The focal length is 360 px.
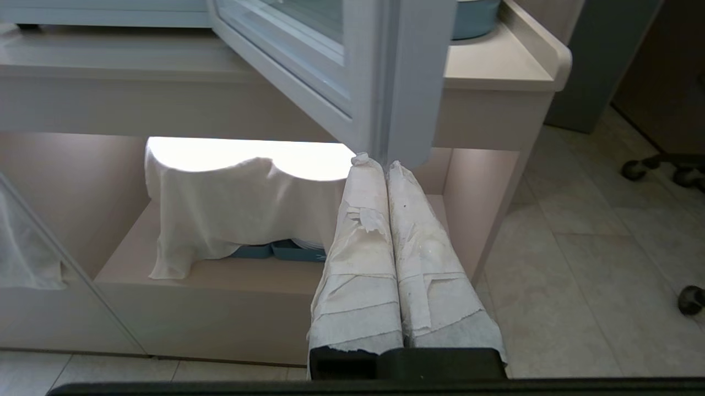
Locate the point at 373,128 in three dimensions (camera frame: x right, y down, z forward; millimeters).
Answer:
(12, -44, 226)

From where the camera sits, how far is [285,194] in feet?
2.295

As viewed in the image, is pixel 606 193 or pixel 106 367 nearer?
pixel 106 367

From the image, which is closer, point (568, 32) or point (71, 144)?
point (71, 144)

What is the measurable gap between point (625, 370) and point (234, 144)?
4.111ft

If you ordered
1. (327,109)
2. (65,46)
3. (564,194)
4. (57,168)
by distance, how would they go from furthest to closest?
1. (564,194)
2. (57,168)
3. (65,46)
4. (327,109)

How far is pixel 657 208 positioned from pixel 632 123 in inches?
27.25

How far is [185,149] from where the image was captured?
739mm

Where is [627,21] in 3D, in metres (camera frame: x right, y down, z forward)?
(1.219, -0.789, 1.588)

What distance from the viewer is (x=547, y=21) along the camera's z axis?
1009 millimetres

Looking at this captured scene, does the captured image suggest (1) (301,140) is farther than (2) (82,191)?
No

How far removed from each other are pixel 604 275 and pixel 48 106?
5.245 feet

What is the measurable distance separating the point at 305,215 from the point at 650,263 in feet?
4.491

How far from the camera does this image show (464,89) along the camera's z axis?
0.444m

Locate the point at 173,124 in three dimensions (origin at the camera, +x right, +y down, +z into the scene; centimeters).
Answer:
(-25.3, -10.3, 50.3)

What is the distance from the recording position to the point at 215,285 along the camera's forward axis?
79.0cm

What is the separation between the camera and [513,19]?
0.538 metres

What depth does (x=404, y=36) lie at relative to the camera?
0.187 meters

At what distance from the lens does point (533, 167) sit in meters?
1.675

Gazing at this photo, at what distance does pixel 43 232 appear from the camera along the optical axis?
68.6 centimetres

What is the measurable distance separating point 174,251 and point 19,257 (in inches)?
12.90

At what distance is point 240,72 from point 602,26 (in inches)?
72.67

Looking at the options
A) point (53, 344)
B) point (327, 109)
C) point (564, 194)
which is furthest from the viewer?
point (564, 194)
